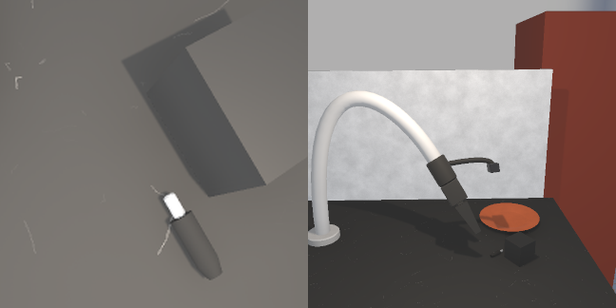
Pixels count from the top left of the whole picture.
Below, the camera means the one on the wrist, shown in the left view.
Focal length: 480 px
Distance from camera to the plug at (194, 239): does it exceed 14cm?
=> Yes
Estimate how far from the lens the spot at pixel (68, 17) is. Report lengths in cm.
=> It's about 21cm away.
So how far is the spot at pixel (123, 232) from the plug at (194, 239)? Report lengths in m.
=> Looks like 0.03m.
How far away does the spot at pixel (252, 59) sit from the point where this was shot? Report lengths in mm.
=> About 171mm from the camera.
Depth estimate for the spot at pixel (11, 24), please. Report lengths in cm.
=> I'd estimate 21cm.
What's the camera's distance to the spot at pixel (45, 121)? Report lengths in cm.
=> 20cm or so.
